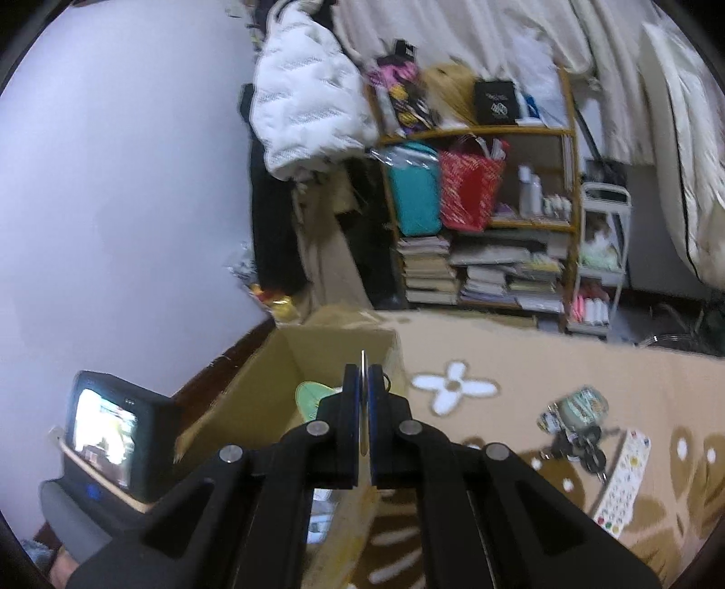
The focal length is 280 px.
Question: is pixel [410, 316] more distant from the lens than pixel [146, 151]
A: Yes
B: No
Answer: B

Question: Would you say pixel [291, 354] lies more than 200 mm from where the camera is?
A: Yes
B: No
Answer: A

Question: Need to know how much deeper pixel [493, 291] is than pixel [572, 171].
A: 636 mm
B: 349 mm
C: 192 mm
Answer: B

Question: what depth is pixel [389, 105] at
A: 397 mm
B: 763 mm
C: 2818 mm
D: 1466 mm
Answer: B

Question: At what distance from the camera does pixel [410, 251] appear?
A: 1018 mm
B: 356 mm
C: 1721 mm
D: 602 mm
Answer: A

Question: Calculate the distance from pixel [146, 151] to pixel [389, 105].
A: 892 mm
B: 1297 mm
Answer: A

